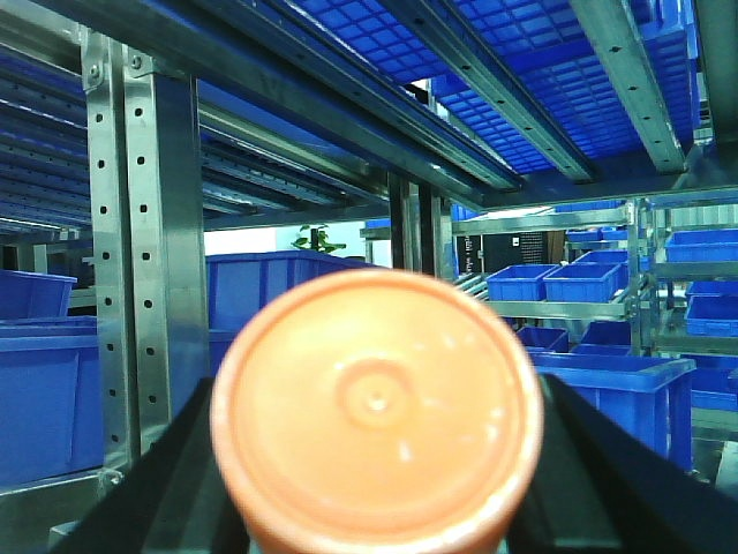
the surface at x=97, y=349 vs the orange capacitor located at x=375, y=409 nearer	orange capacitor located at x=375, y=409
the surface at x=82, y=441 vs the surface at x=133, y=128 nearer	surface at x=133, y=128
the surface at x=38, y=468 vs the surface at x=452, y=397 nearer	surface at x=452, y=397
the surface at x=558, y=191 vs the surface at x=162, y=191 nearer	surface at x=162, y=191
